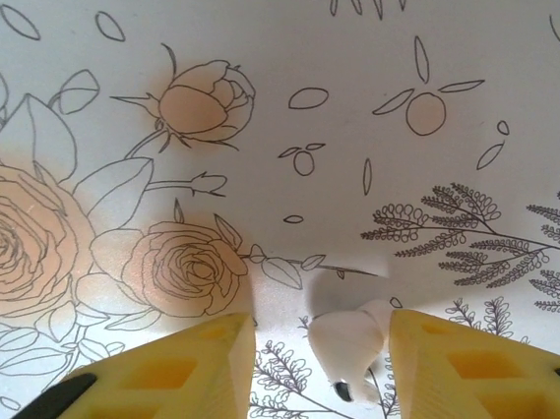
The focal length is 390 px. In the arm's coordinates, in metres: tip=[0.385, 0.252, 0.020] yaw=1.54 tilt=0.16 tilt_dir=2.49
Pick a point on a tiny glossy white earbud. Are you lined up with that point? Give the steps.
Tiny glossy white earbud: at (348, 339)
Spot straight below the gripper: (321, 319)
Error right in the image: about 0.006 m
Error up in the image: about -0.004 m
Image right, in the arm's axes = (cos(yaw), sin(yaw)) = (cos(1.54), sin(1.54)) = (0.031, 1.000)
Image up, in the arm's axes = (-sin(yaw), cos(yaw)) = (-1.000, 0.031)
Move = error right * image right + error up * image up = 0.006 * (0.031, 1.000) + (-0.004) * (-1.000, 0.031) = (0.004, 0.006) m
Goal = tip + move = (0.385, 0.252) + (0.004, 0.006) = (0.389, 0.258) m
Distance to move = sqrt(0.004^2 + 0.006^2) = 0.007 m
Lined up (within 0.02 m)? 0.007 < 0.02, so yes
